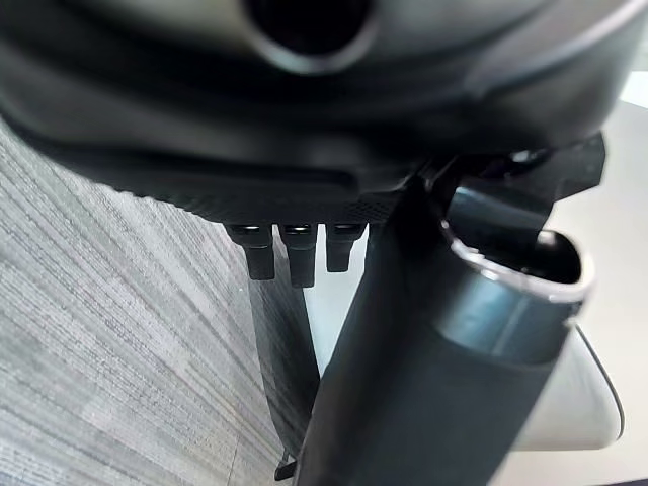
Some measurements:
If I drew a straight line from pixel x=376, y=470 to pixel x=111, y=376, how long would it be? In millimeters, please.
around 348 mm
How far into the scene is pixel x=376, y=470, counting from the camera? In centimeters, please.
around 7 cm
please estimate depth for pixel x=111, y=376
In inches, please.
around 12 in
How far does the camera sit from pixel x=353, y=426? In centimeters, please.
around 7 cm
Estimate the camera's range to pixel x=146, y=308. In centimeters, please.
around 36 cm
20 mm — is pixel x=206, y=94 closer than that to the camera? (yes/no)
no
